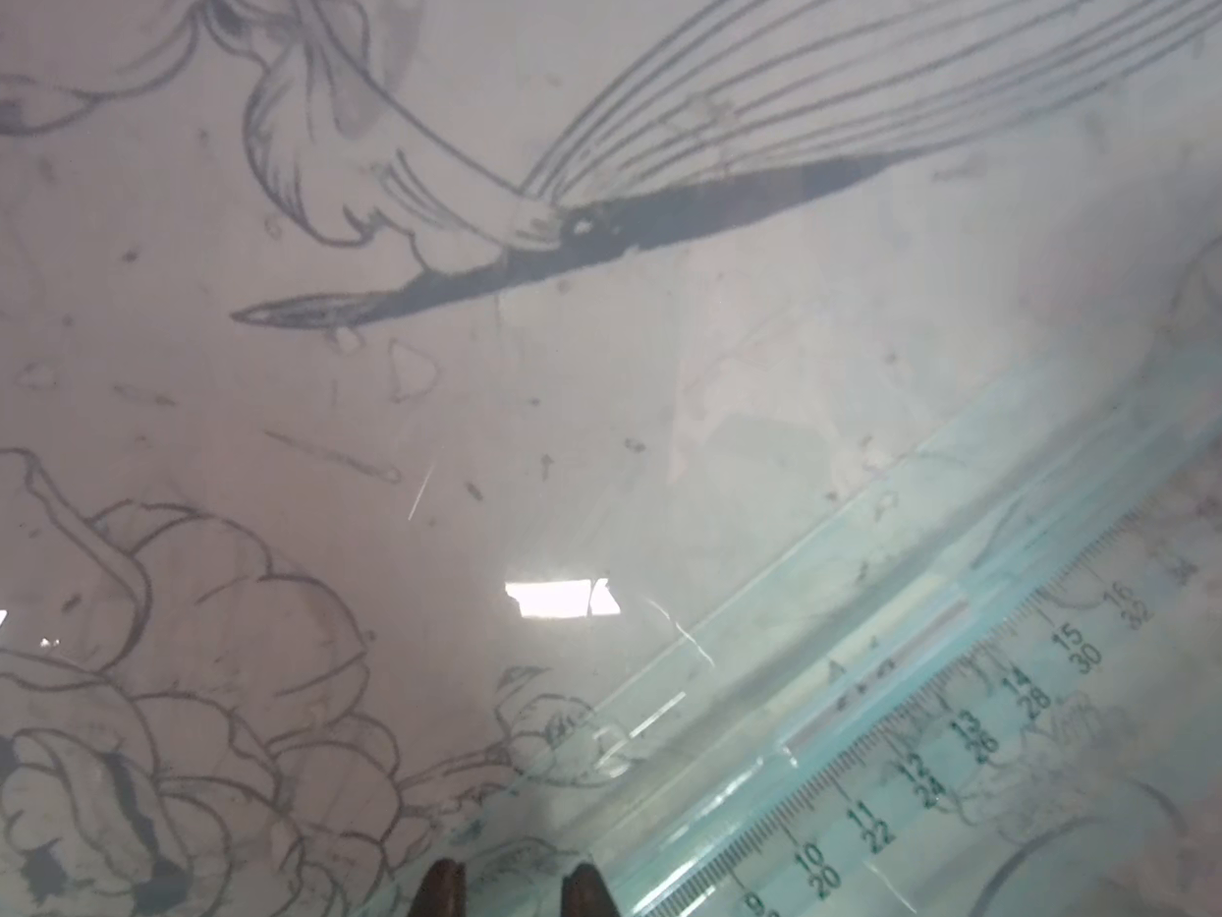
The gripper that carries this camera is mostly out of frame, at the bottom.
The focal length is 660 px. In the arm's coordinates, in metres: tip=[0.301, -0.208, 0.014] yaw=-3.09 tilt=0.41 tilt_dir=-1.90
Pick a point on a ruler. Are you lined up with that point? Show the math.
Ruler: pixel (865, 789)
Going straight down, the gripper lands at: (515, 888)
Offset right in the picture ≈ 0.055 m
Offset up in the picture ≈ 0.012 m
Picture right, in the arm's axes = (cos(yaw), sin(yaw)) = (cos(-3.09), sin(-3.09)) = (-0.999, -0.052)
Picture up, in the arm's axes = (-sin(yaw), cos(yaw)) = (0.052, -0.999)
Move = offset right × picture right + offset up × picture up = 0.055 × (-0.999, -0.052) + 0.012 × (0.052, -0.999) = (-0.054, -0.015) m
Target = tip + move = (0.301, -0.208) + (-0.054, -0.015) = (0.247, -0.223) m
Distance to move = √((-0.054)² + (-0.015)²) = 0.056 m
Lined up (within 0.02 m)? 0.056 ≥ 0.02, so no
